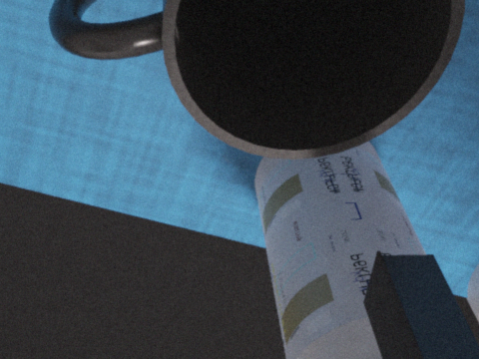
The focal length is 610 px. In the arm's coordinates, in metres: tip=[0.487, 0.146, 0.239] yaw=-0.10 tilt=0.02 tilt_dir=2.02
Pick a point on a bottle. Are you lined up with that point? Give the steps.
Bottle: pixel (329, 246)
Going straight down, the gripper lands at: (165, 38)
Gap right in the image ~ 0.059 m
Gap up in the image ~ -0.047 m
Image right, in the arm's axes = (cos(yaw), sin(yaw)) = (cos(-0.10), sin(-0.10)) = (0.995, -0.100)
Image up, in the arm's axes = (-sin(yaw), cos(yaw)) = (0.100, 0.995)
Move = gap right * image right + gap up * image up = 0.059 * (0.995, -0.100) + (-0.047) * (0.100, 0.995) = (0.054, -0.053) m
Goal = tip + move = (0.487, 0.146) + (0.054, -0.053) = (0.541, 0.093) m
Distance to move = sqrt(0.054**2 + (-0.053)**2) = 0.076 m
Lined up (within 0.02 m)? 0.076 >= 0.02, so no
